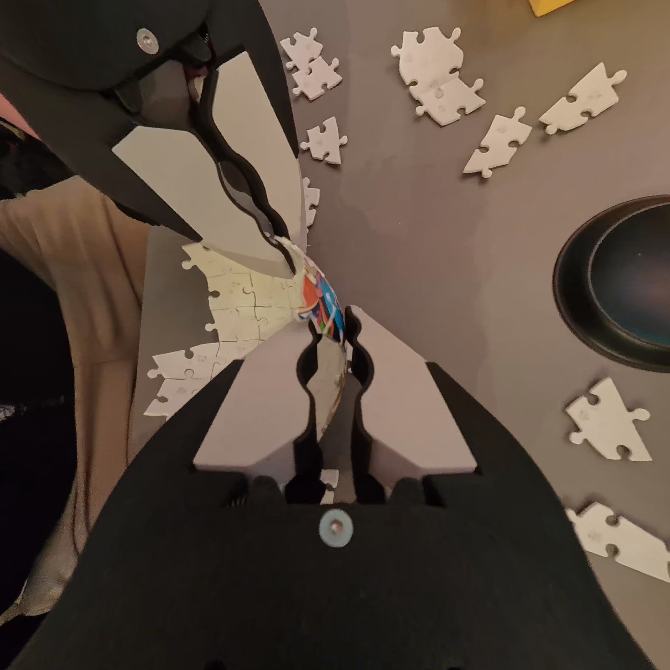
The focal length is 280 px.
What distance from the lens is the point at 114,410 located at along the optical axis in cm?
28.5

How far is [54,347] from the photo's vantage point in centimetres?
26.2

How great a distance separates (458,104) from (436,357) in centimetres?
16.7

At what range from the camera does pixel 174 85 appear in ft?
0.372

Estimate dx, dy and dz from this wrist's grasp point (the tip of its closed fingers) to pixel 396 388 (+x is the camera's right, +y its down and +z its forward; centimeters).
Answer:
(1.8, 3.1, -6.9)

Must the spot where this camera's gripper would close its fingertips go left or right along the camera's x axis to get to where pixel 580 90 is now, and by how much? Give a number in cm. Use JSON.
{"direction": "right", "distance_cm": 14.2}

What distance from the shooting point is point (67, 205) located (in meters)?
0.311

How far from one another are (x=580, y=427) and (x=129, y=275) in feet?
1.350

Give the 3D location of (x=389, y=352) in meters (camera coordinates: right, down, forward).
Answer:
(0.019, 0.006, 0.098)

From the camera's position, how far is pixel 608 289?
0.140m

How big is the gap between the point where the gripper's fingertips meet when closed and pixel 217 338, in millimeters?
117

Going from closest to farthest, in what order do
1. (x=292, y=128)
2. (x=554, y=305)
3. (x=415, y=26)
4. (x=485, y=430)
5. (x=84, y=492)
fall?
(x=485, y=430) < (x=292, y=128) < (x=554, y=305) < (x=415, y=26) < (x=84, y=492)

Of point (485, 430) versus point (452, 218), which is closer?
point (485, 430)

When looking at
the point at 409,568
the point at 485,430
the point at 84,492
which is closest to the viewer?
the point at 409,568

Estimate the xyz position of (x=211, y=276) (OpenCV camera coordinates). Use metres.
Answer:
(-0.082, -0.039, 0.187)

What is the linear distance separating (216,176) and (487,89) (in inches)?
7.35

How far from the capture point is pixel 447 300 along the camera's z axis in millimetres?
174

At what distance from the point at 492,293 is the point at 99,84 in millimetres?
192

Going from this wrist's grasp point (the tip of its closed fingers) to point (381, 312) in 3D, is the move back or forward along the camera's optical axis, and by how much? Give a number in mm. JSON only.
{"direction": "forward", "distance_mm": 33}

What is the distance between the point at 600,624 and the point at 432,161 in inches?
8.55

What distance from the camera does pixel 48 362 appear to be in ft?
0.833

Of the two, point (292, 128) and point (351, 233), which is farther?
point (351, 233)

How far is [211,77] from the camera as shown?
10.5cm

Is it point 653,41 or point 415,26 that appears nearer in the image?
point 653,41

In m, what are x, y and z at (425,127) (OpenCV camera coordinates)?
(0.062, -0.141, 0.192)

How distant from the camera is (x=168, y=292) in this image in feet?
0.795

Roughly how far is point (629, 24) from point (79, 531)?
56.5 centimetres
